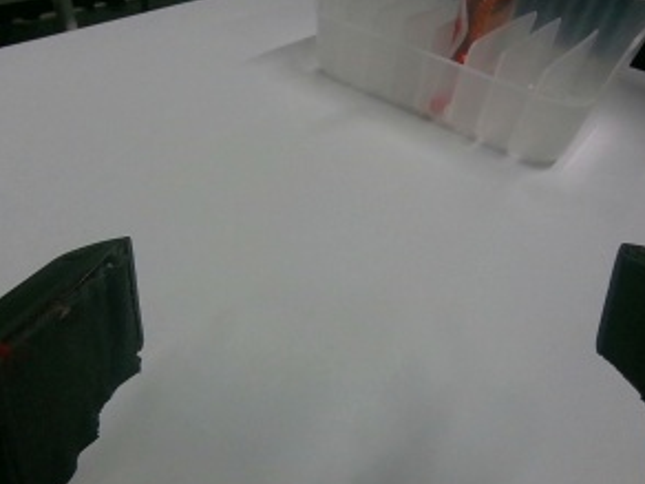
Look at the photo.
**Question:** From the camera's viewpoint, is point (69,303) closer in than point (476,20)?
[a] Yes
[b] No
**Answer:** a

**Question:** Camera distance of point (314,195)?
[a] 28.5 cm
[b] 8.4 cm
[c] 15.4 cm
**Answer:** a

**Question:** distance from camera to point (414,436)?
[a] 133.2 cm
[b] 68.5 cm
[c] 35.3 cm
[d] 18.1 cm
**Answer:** d

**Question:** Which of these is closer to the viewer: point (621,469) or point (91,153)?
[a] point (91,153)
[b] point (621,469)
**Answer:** b

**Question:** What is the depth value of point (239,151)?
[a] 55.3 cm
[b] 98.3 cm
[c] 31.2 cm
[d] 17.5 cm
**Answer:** c

